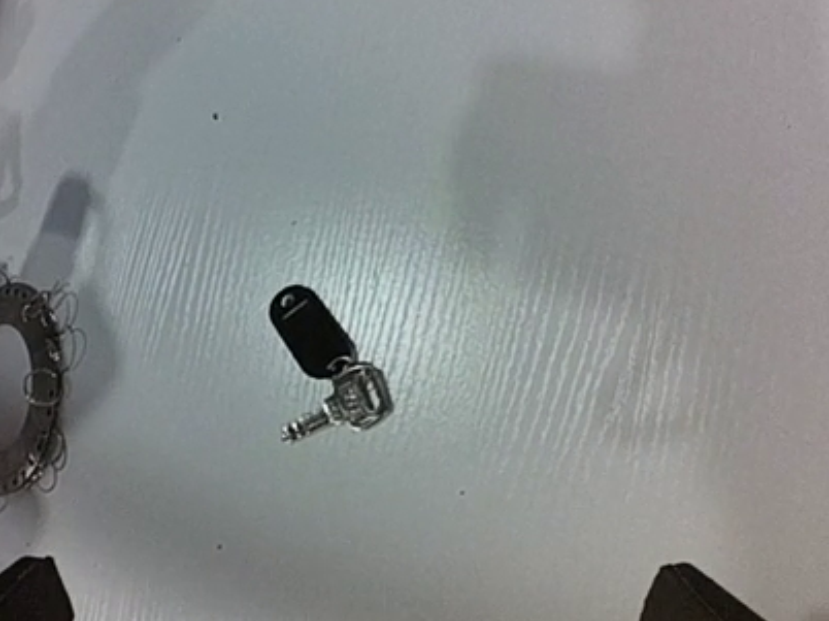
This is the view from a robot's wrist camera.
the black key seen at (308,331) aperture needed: 2.3 cm
